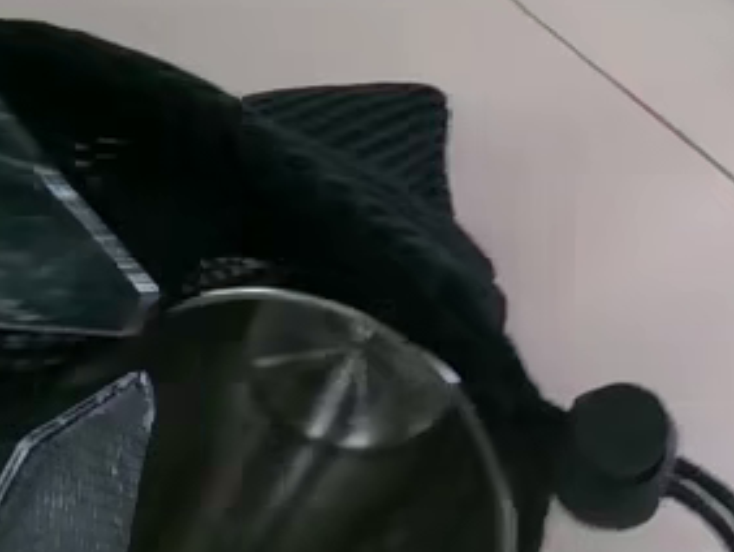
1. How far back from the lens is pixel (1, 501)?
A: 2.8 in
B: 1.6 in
A: 2.8 in
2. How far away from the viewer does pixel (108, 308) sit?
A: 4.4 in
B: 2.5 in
A: 4.4 in
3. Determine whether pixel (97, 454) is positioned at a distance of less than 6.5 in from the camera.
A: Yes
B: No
A: Yes
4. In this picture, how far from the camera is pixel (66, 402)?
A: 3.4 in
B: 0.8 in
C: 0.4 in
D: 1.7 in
A: 3.4 in
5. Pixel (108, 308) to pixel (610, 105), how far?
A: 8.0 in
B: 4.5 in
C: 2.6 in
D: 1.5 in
A: 8.0 in
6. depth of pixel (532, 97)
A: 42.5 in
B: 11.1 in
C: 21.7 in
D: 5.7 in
B: 11.1 in
